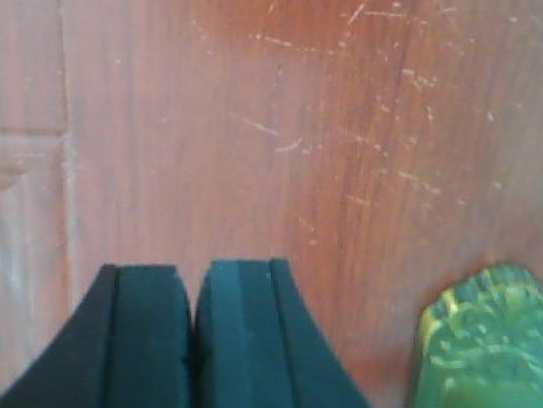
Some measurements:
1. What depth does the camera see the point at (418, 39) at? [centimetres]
22.1 centimetres
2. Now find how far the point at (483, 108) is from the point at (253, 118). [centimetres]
7.1 centimetres
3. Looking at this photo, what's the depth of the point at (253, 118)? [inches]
9.1 inches
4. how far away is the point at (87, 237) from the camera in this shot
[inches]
9.5 inches
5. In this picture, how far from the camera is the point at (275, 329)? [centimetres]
9.2 centimetres
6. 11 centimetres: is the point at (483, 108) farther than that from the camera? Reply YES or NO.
YES
